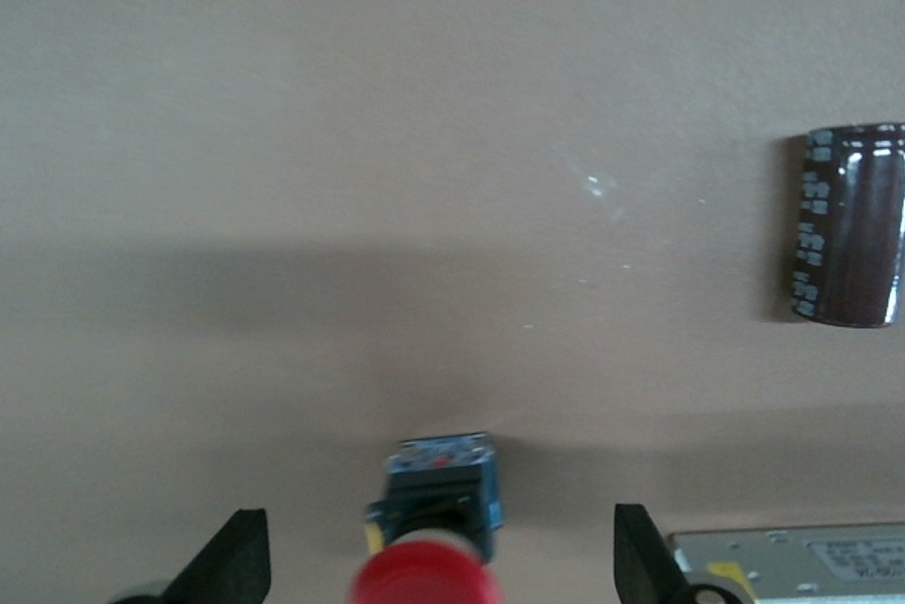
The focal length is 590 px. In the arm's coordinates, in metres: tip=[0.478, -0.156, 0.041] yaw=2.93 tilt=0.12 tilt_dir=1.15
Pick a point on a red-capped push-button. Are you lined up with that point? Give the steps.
Red-capped push-button: pixel (429, 565)
Spot straight below the gripper: (444, 520)
Error right in the picture ≈ -0.001 m
Error up in the picture ≈ 0.002 m
Picture right, in the arm's axes = (cos(yaw), sin(yaw)) = (cos(2.93), sin(2.93)) = (-0.978, 0.210)
Picture up, in the arm's axes = (-sin(yaw), cos(yaw)) = (-0.210, -0.978)
Move = error right · picture right + error up · picture up = -0.001 · (-0.978, 0.210) + 0.002 · (-0.210, -0.978) = (0.001, -0.002) m
Target = tip + move = (0.478, -0.156) + (0.001, -0.002) = (0.479, -0.158) m
Length of the move = √(0.001² + (-0.002)²) = 0.002 m
Lined up (within 0.02 m)? 0.002 < 0.02, so yes
